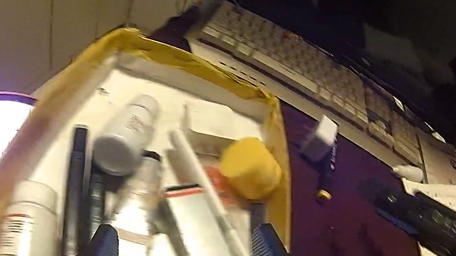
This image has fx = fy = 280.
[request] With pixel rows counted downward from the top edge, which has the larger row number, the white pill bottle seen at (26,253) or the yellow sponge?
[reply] the white pill bottle
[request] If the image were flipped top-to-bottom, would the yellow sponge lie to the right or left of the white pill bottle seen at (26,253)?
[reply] right
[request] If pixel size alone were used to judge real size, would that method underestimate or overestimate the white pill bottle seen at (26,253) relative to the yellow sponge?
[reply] overestimate
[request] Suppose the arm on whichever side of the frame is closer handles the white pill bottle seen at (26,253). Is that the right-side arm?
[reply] no
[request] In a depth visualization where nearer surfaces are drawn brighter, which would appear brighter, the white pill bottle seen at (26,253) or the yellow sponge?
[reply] the white pill bottle
